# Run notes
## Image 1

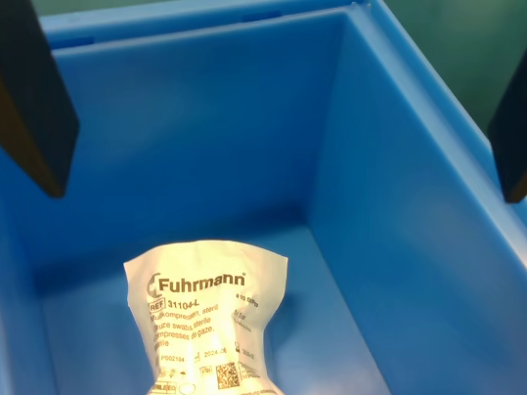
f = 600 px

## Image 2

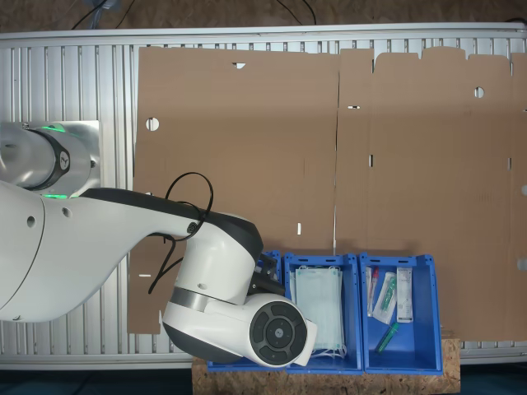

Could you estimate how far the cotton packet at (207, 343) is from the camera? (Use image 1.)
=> 21 centimeters
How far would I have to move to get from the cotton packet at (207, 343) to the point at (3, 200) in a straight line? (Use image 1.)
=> 9 centimeters
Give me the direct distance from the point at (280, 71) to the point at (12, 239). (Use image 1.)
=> 11 centimeters
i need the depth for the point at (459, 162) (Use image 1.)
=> 18 centimeters
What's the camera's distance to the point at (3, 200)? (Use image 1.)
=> 21 centimeters
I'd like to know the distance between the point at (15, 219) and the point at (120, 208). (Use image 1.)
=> 4 centimeters
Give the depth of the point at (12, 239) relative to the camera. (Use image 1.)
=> 21 centimeters
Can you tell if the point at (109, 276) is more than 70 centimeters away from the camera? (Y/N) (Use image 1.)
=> N
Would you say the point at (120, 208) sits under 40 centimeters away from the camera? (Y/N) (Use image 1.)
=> Y
